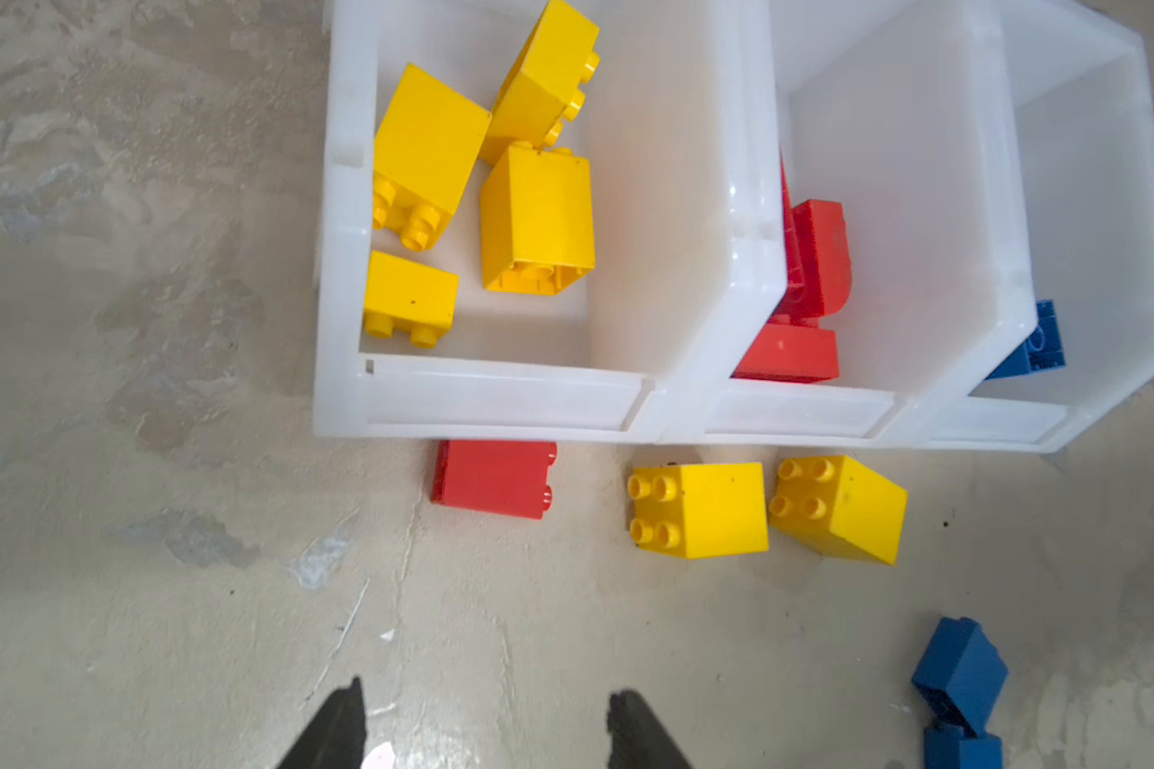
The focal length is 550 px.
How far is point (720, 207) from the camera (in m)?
0.162
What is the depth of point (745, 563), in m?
0.240
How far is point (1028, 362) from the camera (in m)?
0.260
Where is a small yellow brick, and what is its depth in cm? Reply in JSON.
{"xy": [410, 299], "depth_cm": 18.5}
